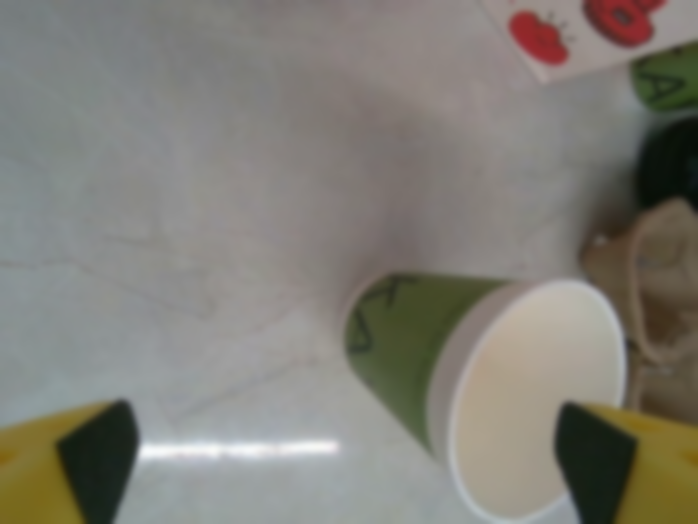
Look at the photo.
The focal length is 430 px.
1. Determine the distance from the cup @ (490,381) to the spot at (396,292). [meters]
0.061 m
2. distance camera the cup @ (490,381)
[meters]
0.198 m
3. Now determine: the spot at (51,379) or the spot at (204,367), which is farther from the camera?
the spot at (204,367)
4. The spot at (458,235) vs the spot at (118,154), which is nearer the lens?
the spot at (118,154)
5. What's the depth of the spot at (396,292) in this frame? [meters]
0.196 m
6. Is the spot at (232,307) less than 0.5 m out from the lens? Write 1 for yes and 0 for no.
1
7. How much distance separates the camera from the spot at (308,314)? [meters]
0.225 m
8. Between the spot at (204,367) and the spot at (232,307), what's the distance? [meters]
0.031 m
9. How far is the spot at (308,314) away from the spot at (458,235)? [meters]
0.107 m
